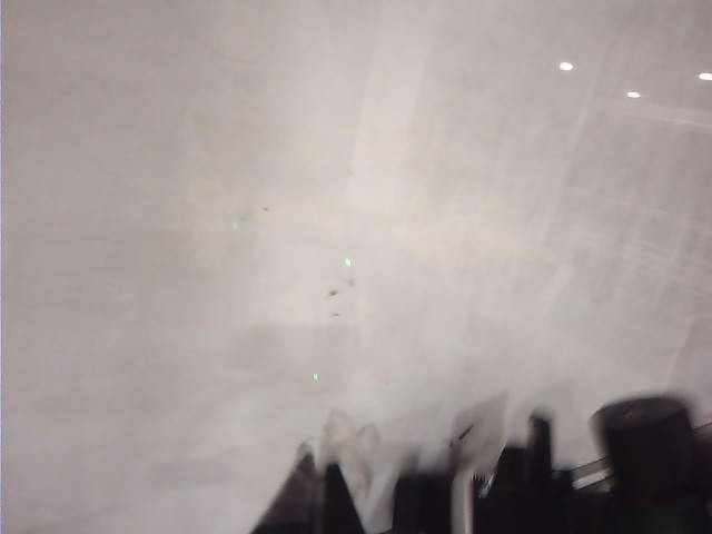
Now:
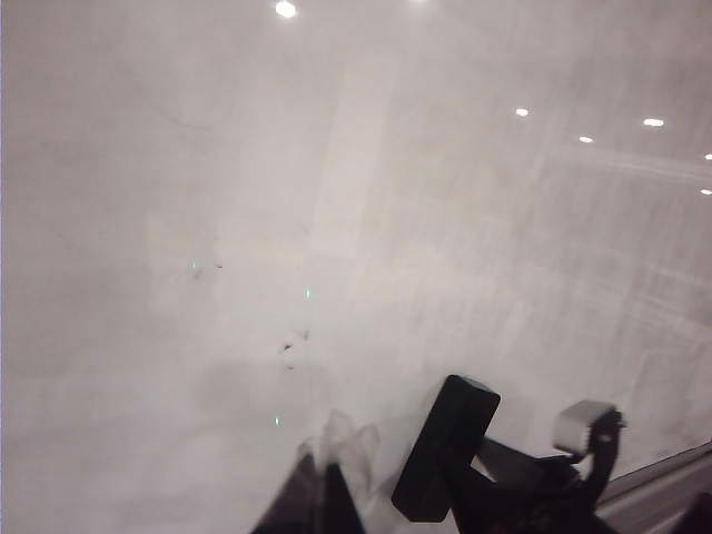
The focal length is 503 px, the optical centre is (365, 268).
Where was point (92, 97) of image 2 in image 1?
[139, 27]
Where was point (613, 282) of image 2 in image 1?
[661, 245]
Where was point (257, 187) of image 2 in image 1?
[300, 128]
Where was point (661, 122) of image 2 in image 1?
out of view
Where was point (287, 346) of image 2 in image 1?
[332, 293]
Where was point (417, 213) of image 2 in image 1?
[461, 162]
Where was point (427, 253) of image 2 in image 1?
[470, 205]
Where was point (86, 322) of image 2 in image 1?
[134, 260]
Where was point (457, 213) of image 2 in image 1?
[502, 164]
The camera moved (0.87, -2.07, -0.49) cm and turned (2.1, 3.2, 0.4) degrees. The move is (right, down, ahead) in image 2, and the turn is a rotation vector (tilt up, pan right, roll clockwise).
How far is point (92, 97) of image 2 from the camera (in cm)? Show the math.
In image 1: (139, 27)
Lens distortion: small
Corrected for the turn = (139, 27) rotated by (-2.1, -3.2, -0.4) degrees = (107, 45)
Shift in y = 45 - 97 = -52 px
Pixels from centre = 45 - 268 = -223 px
Depth = (focal length * move down - pixels from centre * move ahead) / shift = (503 * (-2.07) - (-223) * (-0.49)) / (-52) = (-1041.21 - 109.27) / (-52) = -1150.48 / (-52) = 22.1 cm
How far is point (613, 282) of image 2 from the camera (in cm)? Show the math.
In image 1: (661, 245)
Lens distortion: small
Corrected for the turn = (661, 245) rotated by (-2.1, -3.2, -0.4) degrees = (624, 262)
Shift in y = 262 - 282 = -20 px
Pixels from centre = 262 - 268 = -6 px
Depth = (focal length * move down - pixels from centre * move ahead) / shift = (503 * (-2.07) - (-6) * (-0.49)) / (-20) = (-1041.21 - 2.94) / (-20) = -1044.15 / (-20) = 52.2 cm
